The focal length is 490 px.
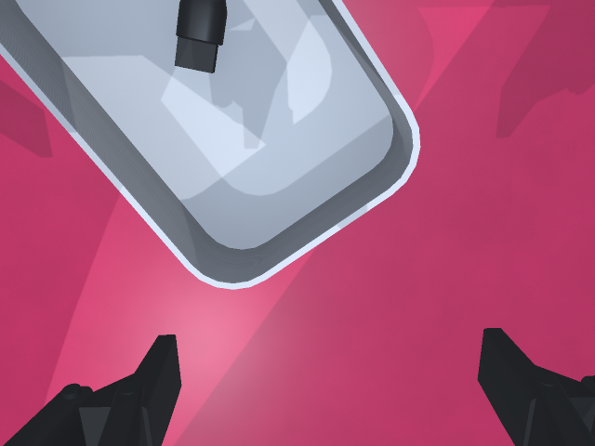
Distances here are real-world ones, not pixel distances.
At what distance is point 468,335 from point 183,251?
0.520ft

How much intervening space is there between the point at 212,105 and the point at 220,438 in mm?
188

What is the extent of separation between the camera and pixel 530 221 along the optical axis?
0.244 metres

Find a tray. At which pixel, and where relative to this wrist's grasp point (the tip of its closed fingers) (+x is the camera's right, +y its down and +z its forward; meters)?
(229, 132), offset (-0.042, -0.086, 0.065)

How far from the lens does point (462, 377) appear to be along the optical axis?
272 mm

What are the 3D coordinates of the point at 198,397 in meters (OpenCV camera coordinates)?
(-0.055, 0.097, 0.275)

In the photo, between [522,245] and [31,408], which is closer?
[522,245]

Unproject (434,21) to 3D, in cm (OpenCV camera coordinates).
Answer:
(6.0, -8.8, 21.4)

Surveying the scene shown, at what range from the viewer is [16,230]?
243 millimetres

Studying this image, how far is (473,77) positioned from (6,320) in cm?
26.2

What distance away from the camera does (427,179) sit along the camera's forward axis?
0.776ft

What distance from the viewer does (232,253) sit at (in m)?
0.238

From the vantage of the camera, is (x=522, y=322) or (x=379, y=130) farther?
(x=522, y=322)

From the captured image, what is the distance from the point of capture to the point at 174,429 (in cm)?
28.1

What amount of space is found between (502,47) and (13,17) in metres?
0.206

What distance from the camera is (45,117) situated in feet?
0.741

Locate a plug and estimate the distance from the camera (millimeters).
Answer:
[200,33], 198 millimeters

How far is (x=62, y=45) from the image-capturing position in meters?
0.213

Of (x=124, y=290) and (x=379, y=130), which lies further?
(x=124, y=290)
